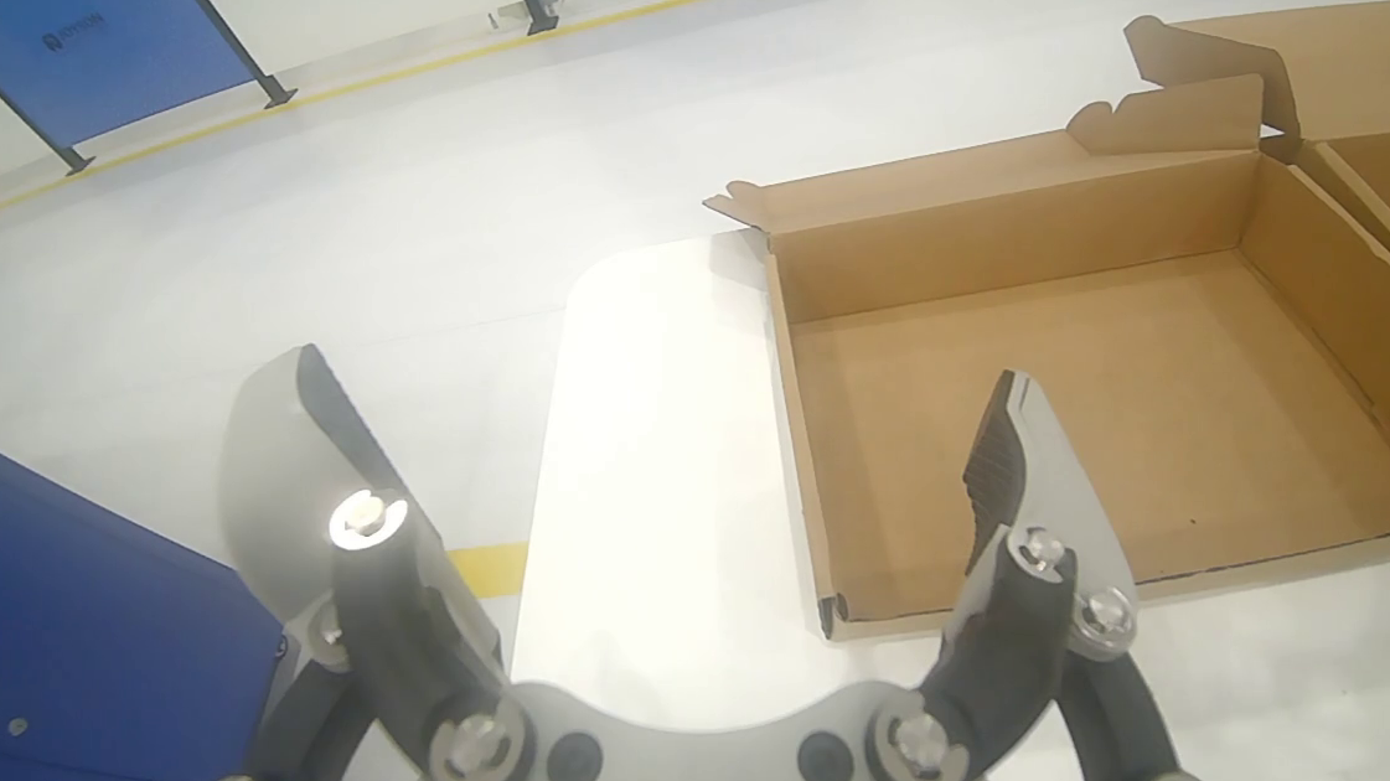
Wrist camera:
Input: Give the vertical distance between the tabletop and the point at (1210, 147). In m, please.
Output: 0.066 metres
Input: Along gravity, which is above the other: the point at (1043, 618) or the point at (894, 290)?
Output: The point at (1043, 618)
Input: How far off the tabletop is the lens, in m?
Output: 0.320 metres
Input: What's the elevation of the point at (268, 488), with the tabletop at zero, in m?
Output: 0.260 metres
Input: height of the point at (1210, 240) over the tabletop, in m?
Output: 0.016 metres
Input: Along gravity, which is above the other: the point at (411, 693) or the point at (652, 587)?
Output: The point at (411, 693)
